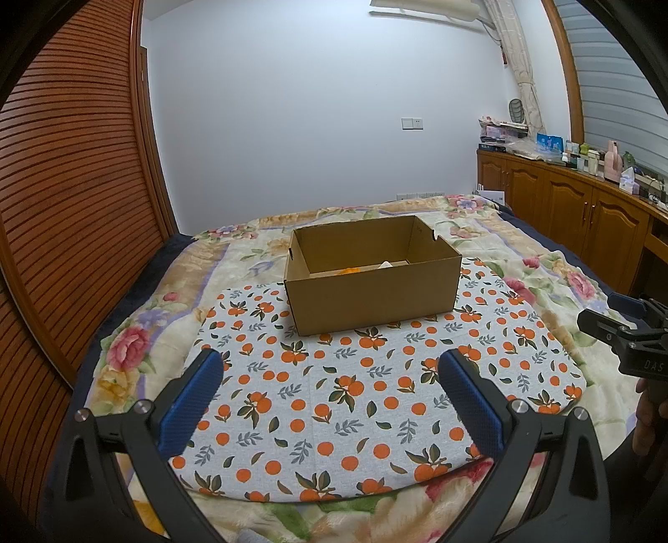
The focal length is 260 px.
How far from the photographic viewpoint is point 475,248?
72.9 centimetres

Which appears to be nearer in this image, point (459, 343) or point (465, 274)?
point (459, 343)

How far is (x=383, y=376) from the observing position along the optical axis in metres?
0.367

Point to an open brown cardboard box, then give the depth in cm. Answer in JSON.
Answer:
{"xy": [371, 287], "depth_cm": 41.8}

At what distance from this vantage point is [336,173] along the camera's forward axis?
1805 millimetres

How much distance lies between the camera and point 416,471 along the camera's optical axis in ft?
0.749

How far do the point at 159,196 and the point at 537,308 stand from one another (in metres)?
1.305

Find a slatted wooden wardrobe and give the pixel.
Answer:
(71, 187)

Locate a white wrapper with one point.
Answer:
[386, 263]

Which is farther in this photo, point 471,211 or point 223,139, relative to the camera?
point 223,139

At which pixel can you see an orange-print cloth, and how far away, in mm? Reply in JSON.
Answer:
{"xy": [355, 397], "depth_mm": 341}

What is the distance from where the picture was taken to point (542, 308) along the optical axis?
0.434 metres

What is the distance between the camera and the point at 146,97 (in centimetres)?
119.2

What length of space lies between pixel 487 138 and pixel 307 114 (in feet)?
4.704

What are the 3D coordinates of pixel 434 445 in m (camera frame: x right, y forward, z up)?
(0.130, 0.254, -0.211)

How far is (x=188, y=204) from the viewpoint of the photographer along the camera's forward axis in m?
1.785

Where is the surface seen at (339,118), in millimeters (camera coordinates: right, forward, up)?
(56, 1597, 1141)

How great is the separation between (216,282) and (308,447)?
547 millimetres

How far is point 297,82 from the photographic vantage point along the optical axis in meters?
1.424

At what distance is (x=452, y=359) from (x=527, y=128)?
2.228 meters

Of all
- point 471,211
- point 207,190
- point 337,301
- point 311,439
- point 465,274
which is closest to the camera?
point 311,439

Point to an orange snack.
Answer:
(350, 271)
